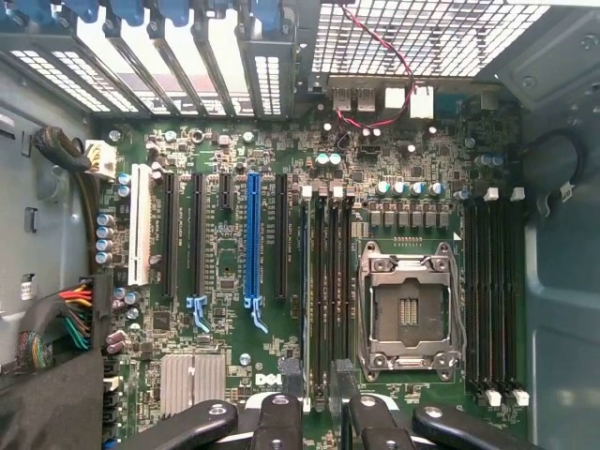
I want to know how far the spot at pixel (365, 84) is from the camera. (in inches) Approx. 10.3 inches
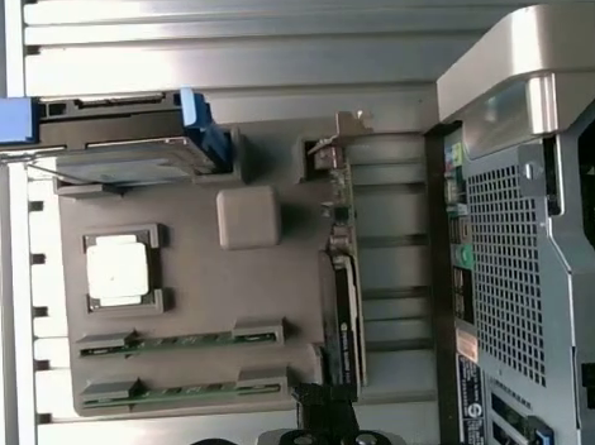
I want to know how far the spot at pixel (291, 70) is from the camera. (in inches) Approx. 15.1 inches
